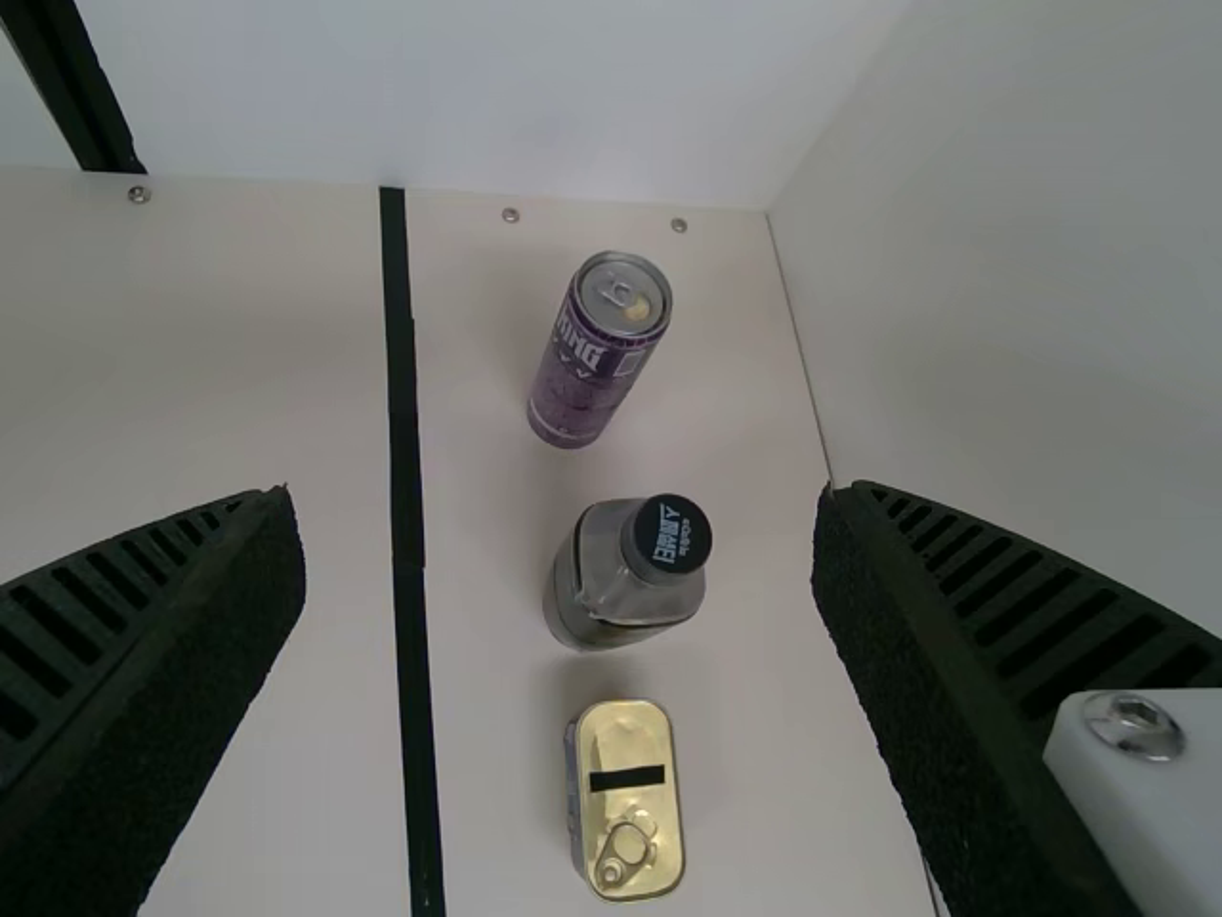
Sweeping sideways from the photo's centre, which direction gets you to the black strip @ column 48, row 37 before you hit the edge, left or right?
left
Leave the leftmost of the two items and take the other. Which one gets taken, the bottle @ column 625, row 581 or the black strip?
the bottle
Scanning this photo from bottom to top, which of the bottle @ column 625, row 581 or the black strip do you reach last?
the black strip
